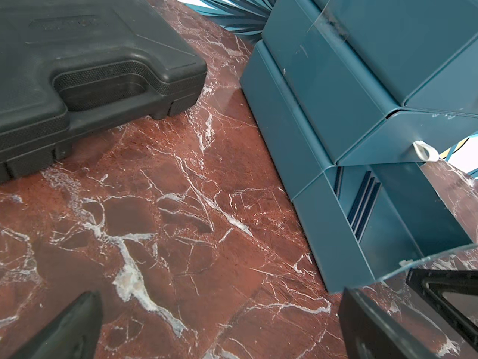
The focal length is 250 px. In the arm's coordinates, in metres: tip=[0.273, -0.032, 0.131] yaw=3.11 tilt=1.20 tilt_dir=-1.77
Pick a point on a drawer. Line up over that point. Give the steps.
Drawer: at (367, 51)
Going straight down, the gripper lands at: (151, 338)
Gap right in the picture ≈ 0.114 m
Gap up in the picture ≈ 0.178 m
Picture right, in the arm's axes = (cos(yaw), sin(yaw)) = (cos(3.11), sin(3.11)) = (-1.000, 0.032)
Picture up, in the arm's axes = (-sin(yaw), cos(yaw)) = (-0.032, -1.000)
Move = gap right × picture right + gap up × picture up = 0.114 × (-1.000, 0.032) + 0.178 × (-0.032, -1.000) = (-0.120, -0.174) m
Target = tip + move = (0.273, -0.032) + (-0.120, -0.174) = (0.153, -0.206) m
Distance to move = √((-0.120)² + (-0.174)²) = 0.211 m
Lined up before the move (within 0.02 m)? 0.211 ≥ 0.02, so no
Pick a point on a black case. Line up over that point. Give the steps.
Black case: at (18, 51)
Going straight down, the gripper lands at: (151, 338)
Gap right in the picture ≈ -0.150 m
Gap up in the picture ≈ 0.168 m
Picture right, in the arm's axes = (cos(yaw), sin(yaw)) = (cos(3.11), sin(3.11)) = (-1.000, 0.032)
Picture up, in the arm's axes = (-sin(yaw), cos(yaw)) = (-0.032, -1.000)
Move = gap right × picture right + gap up × picture up = -0.150 × (-1.000, 0.032) + 0.168 × (-0.032, -1.000) = (0.145, -0.173) m
Target = tip + move = (0.273, -0.032) + (0.145, -0.173) = (0.418, -0.205) m
Distance to move = √(0.145² + (-0.173)²) = 0.226 m
Lined up before the move (within 0.02 m)? 0.226 ≥ 0.02, so no
